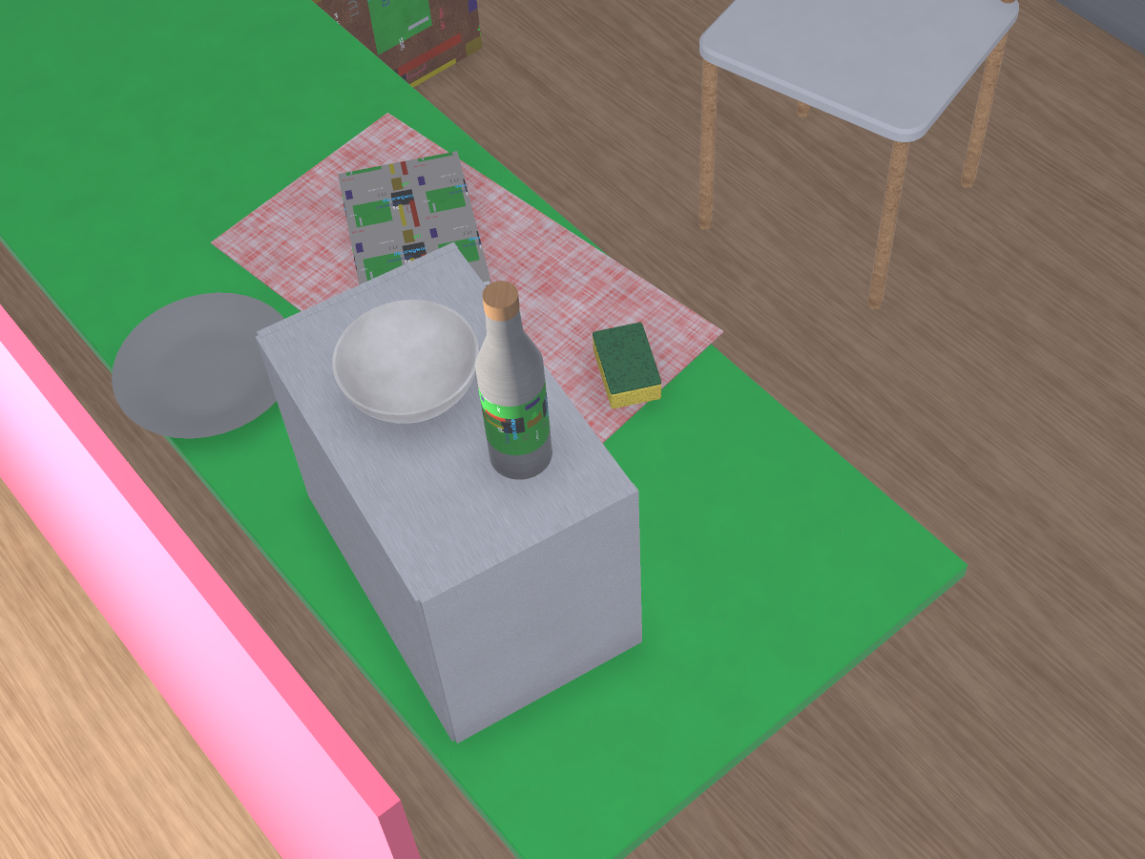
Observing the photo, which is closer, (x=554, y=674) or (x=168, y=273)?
(x=554, y=674)

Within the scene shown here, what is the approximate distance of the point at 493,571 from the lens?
1424 mm

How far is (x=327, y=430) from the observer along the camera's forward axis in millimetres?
1516

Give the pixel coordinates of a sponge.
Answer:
[627, 365]

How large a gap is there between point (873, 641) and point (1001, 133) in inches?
72.52

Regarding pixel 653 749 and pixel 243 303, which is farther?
pixel 243 303

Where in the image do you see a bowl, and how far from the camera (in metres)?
(405, 361), 1.556 metres

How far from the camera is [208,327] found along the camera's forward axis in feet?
6.509

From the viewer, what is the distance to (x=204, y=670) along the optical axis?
1600 mm

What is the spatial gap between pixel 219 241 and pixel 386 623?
65.4cm

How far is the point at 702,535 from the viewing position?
1.775m

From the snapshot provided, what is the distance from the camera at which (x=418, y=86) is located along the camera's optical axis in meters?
3.398

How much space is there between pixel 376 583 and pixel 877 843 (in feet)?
3.622

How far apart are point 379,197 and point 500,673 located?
0.782 meters

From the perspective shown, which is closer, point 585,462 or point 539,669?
point 585,462

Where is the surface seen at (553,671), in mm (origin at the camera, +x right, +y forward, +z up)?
(-19, 1636, -252)

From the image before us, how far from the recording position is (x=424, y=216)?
6.788ft

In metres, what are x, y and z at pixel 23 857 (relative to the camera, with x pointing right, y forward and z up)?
(-0.846, 2.414, -0.659)

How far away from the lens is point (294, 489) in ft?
6.036
